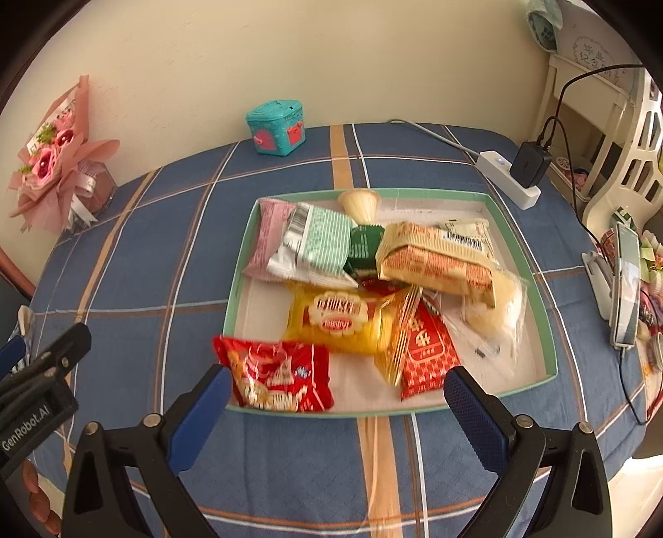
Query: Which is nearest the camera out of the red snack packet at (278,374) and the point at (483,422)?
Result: the point at (483,422)
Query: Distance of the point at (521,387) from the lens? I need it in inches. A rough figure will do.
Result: 7 in
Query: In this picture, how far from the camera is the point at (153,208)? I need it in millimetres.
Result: 348 mm
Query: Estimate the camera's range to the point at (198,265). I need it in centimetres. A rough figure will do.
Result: 27 cm
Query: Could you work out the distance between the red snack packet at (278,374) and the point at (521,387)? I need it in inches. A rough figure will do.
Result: 8 in
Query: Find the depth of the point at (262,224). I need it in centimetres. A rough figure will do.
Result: 25 cm
